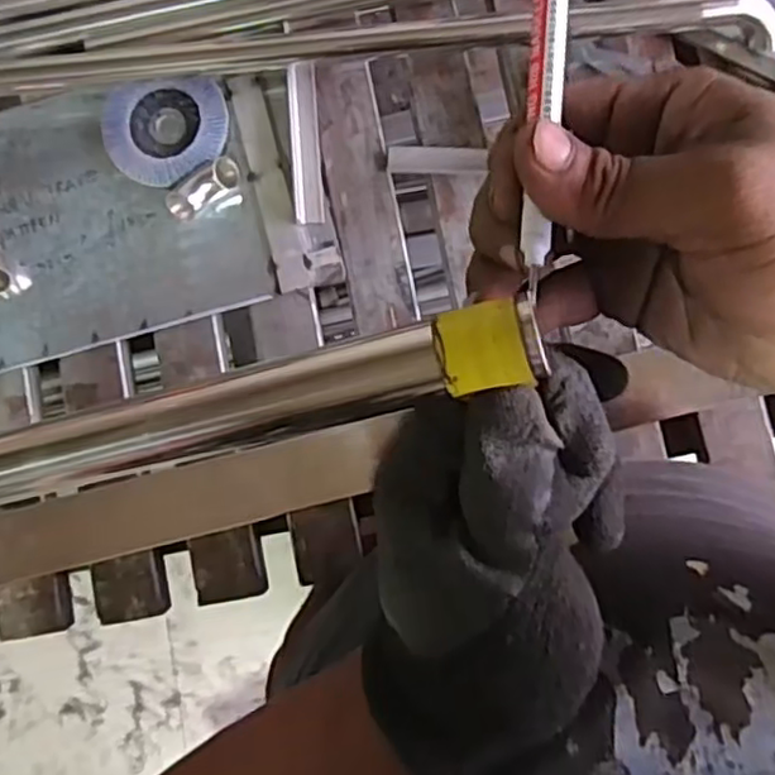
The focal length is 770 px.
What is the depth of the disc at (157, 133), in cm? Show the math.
Opposite edges: (100, 130), (229, 130)
Actual size ≈ 9.9 cm
Size in the image = 229 - 100 = 129 px
Distance from the camera = focal length * actual size / size in the image = 770 * 9.9 / 129 = 59.1 cm
